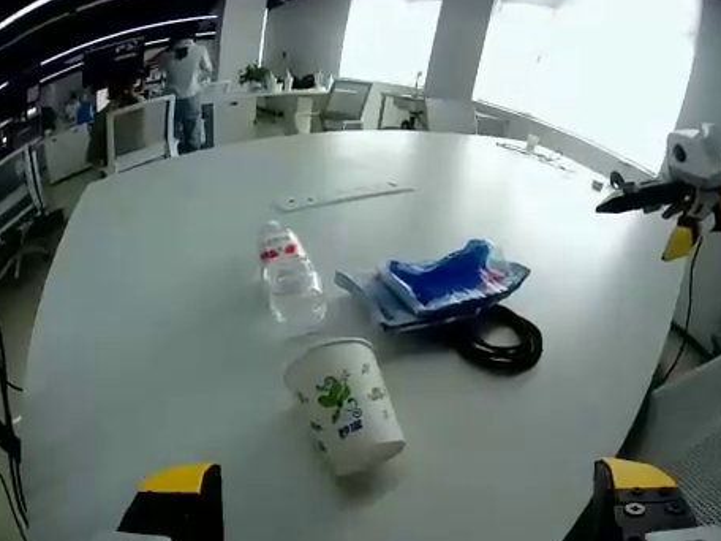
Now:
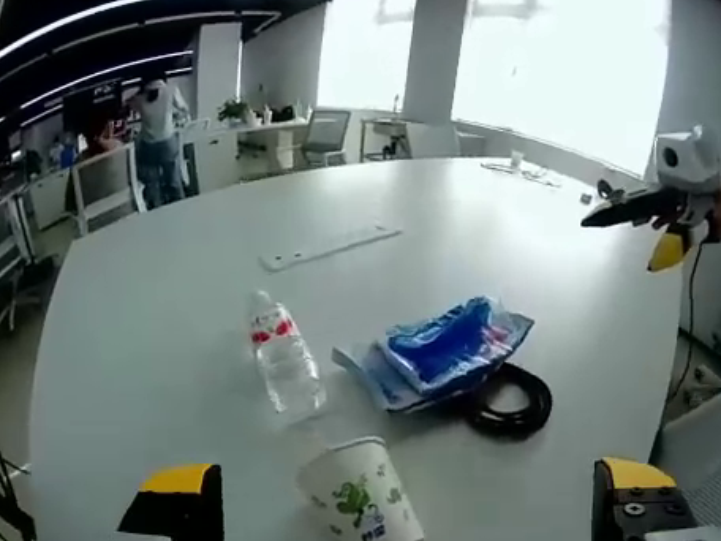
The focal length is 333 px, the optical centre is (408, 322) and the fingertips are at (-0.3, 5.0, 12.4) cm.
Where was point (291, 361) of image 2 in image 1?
[296, 276]
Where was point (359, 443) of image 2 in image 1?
[346, 342]
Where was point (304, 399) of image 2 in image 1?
[305, 312]
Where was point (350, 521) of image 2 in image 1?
[329, 415]
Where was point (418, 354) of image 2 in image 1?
[417, 280]
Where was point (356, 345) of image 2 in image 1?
[359, 273]
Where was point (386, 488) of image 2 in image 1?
[368, 385]
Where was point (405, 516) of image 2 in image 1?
[385, 415]
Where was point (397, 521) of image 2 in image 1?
[376, 419]
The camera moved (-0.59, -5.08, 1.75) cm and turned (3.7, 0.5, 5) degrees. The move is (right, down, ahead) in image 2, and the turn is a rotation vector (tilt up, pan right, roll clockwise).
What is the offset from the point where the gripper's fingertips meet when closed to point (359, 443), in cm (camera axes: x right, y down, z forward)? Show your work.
In image 1: (346, 342)
Lens distortion: too large to triangulate
Depth ≈ 21.8 cm
Right of the camera ≈ -3.3 cm
Down from the camera ≈ 8.4 cm
Offset = (right, down, depth) − fingertips = (-3.3, 8.4, 21.8) − (-0.3, 5.0, 12.4) = (-3.0, 3.4, 9.4) cm
Between the fingers? no
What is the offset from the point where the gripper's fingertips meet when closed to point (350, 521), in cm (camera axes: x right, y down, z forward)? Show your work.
In image 1: (329, 415)
Lens distortion: too large to triangulate
Depth ≈ 18.1 cm
Right of the camera ≈ -3.6 cm
Down from the camera ≈ 12.6 cm
Offset = (right, down, depth) − fingertips = (-3.6, 12.6, 18.1) − (-0.3, 5.0, 12.4) = (-3.3, 7.6, 5.7) cm
Between the fingers? no
